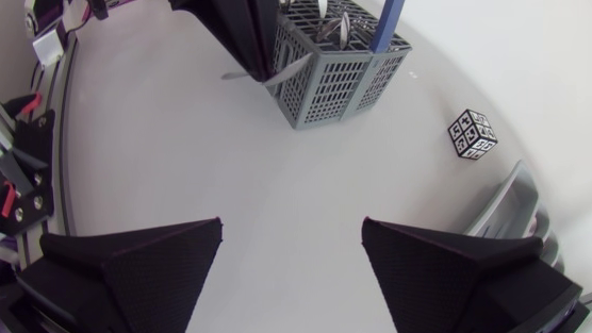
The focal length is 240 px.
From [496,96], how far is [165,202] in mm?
795

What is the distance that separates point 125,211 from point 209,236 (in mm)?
182

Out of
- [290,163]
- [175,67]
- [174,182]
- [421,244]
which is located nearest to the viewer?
[421,244]

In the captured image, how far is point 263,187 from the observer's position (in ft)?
0.83

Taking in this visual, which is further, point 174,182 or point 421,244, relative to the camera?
point 174,182

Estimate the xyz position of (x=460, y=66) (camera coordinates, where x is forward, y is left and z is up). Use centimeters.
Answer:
(55.7, -49.3, 29.7)

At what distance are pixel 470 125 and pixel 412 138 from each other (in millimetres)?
113

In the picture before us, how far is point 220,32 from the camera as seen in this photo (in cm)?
12.8

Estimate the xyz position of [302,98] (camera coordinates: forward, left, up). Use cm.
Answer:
(25.1, -0.7, 7.3)

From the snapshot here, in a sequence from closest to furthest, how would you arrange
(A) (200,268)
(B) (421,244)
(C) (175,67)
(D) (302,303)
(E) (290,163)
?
1. (B) (421,244)
2. (A) (200,268)
3. (D) (302,303)
4. (E) (290,163)
5. (C) (175,67)

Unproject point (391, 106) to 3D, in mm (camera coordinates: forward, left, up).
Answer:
(365, -155, 97)

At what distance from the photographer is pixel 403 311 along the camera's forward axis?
6.7 centimetres

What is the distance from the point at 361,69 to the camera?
23.9 cm

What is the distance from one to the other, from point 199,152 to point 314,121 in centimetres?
14.2

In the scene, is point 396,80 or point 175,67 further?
point 396,80

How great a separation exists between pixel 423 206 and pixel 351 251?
122mm

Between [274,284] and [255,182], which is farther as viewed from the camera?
[255,182]

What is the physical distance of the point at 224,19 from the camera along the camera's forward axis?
11.1 cm

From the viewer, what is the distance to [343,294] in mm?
211

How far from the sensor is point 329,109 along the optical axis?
284mm

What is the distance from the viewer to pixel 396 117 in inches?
13.96

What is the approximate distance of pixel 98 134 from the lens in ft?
0.77

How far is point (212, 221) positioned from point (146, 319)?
5.1 cm
